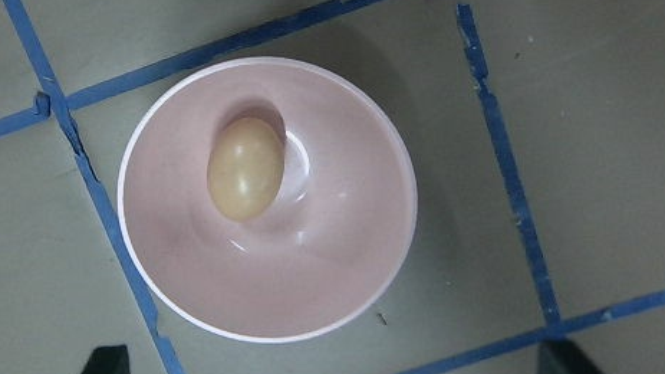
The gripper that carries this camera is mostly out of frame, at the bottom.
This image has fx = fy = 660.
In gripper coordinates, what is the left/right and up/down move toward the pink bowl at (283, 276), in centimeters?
1 cm to the left and 5 cm down
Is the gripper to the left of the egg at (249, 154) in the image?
Nope
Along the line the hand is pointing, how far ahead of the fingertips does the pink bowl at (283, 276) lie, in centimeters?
21 cm
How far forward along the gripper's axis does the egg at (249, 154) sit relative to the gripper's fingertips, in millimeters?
209 mm
